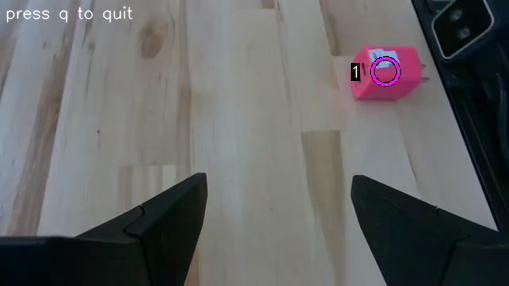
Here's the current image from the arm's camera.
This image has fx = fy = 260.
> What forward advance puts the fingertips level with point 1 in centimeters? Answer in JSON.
{"estimate_cm": 9.7}
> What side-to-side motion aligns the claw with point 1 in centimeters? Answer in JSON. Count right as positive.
{"right_cm": 8.3}
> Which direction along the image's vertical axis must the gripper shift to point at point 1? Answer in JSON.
{"estimate": "up"}
